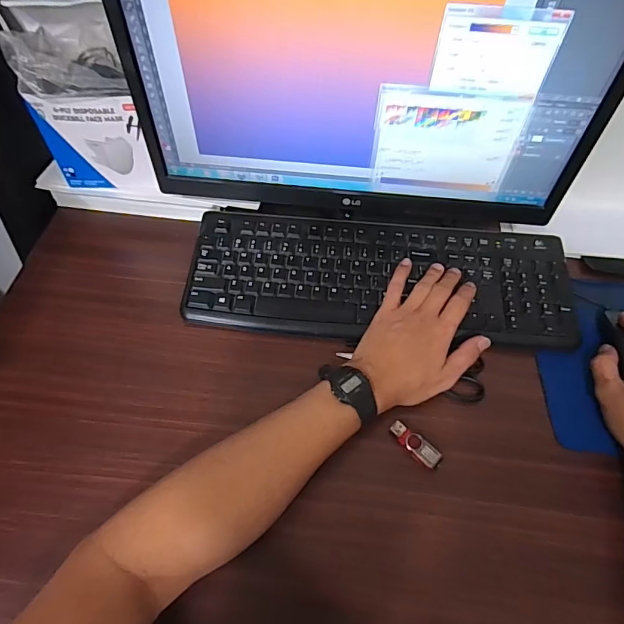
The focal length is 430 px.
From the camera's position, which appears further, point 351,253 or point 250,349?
point 351,253

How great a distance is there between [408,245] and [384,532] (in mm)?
312

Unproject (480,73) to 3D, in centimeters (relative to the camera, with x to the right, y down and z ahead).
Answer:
(14.4, -20.3, 36.9)

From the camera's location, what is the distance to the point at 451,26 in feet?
1.120

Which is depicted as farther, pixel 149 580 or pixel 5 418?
pixel 5 418

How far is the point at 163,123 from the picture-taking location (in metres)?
0.433

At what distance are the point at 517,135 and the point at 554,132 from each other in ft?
0.106

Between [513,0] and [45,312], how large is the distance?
0.536 m

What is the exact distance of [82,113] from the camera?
456 millimetres

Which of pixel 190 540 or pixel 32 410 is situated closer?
pixel 190 540

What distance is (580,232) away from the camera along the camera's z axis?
68.9 cm

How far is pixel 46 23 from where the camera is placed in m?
0.453

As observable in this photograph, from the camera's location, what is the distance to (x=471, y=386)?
452 millimetres

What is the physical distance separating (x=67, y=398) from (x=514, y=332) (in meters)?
0.476

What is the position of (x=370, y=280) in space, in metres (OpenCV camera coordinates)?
(0.067, -0.037, 0.497)

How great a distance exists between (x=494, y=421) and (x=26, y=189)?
2.122 feet

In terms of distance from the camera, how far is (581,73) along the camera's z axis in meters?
0.361

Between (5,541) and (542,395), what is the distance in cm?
52.2

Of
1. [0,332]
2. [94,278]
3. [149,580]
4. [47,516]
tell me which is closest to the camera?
[149,580]

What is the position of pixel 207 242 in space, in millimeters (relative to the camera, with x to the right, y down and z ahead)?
(-126, -83, 519)

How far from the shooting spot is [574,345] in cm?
47.3

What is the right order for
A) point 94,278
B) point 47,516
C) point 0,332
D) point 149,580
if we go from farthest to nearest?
point 94,278
point 0,332
point 47,516
point 149,580

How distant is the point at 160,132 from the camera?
1.450ft
